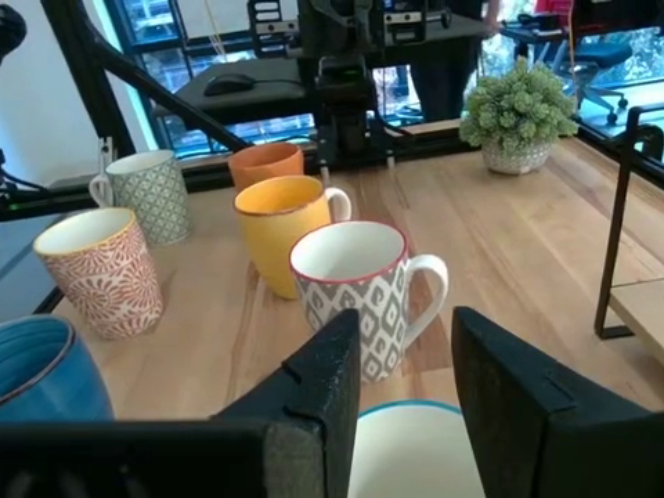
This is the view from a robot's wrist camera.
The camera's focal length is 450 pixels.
**Question:** If the gripper moves left in the camera's view, relative to the blue mug near (x=54, y=393) is it heading toward it or away from it?
**Answer:** Toward it

**Question:** Suppose someone rolled the blue mug near (x=54, y=393) directly at the blue-rimmed mug near (x=414, y=454). Would it head toward the right or left of the photo?
**Answer:** Right

